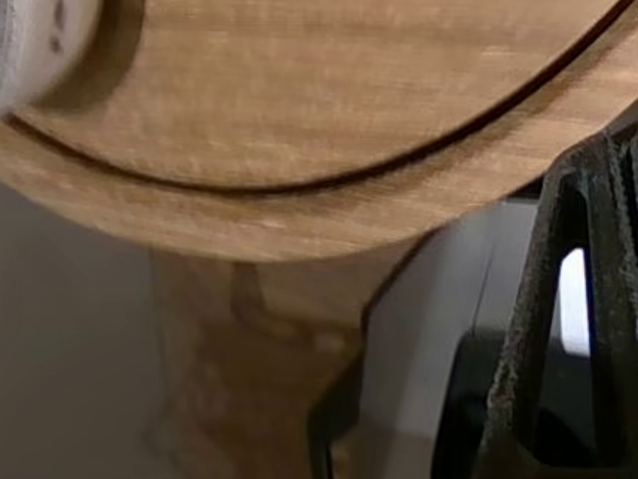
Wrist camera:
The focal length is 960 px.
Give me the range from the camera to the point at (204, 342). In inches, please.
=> 48.6
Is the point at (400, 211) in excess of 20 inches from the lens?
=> Nope.
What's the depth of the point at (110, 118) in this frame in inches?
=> 12.0
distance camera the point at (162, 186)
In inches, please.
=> 11.8
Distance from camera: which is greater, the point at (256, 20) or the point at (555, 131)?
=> point at (256, 20)
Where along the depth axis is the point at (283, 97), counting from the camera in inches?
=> 10.2
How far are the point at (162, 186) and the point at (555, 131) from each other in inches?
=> 5.2
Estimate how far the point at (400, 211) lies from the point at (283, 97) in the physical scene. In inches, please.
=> 1.8
